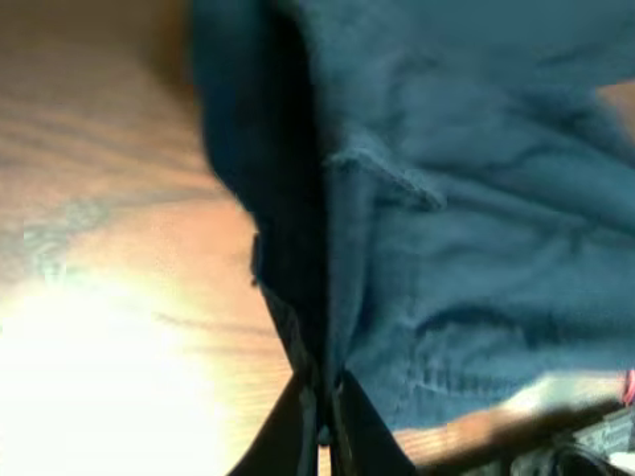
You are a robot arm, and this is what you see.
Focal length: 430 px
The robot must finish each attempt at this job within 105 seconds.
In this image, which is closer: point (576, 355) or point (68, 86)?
point (68, 86)

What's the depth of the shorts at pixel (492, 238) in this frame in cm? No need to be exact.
30

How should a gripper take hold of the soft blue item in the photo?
Pinch it firmly by an edge and move slowly so it doesn't slip or bunch up.

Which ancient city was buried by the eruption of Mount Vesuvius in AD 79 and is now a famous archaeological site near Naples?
The city was Pompeii.

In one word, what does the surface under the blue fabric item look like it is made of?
Wood

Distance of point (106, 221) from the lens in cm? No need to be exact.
20

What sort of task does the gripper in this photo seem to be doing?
Handling or folding a garment

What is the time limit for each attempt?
105 seconds

